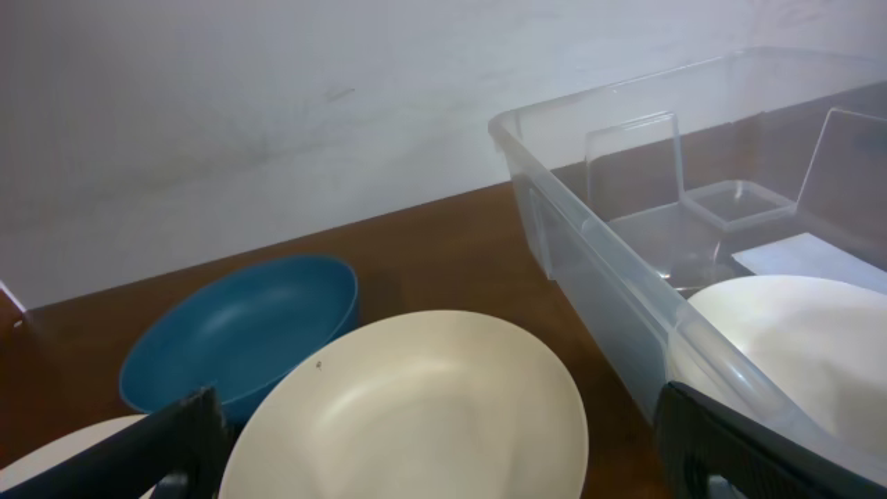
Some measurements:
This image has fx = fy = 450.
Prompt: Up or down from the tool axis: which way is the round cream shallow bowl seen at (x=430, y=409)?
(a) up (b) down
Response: b

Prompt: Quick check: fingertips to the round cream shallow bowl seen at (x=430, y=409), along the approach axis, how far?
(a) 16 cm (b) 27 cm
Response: a

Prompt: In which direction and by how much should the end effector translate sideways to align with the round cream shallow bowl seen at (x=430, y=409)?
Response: 1 cm left

